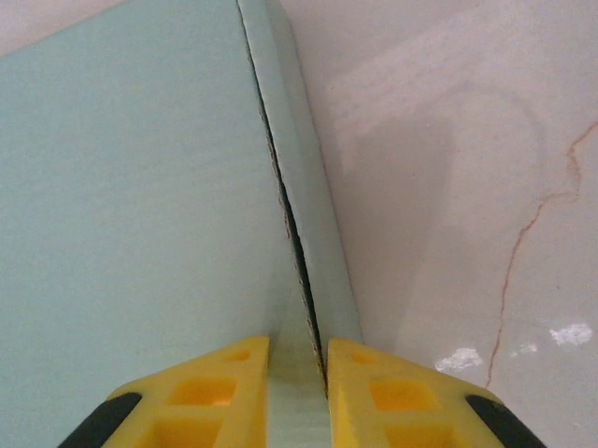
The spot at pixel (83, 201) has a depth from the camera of 4.3 in.
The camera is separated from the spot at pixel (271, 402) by 3.8 in.
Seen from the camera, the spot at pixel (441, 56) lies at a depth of 4.0 in.
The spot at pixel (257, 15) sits 3.9 in from the camera.
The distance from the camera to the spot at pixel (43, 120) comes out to 4.4 in.
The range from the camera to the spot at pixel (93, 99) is 4.2 in.
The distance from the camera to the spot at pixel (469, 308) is 4.4 in.
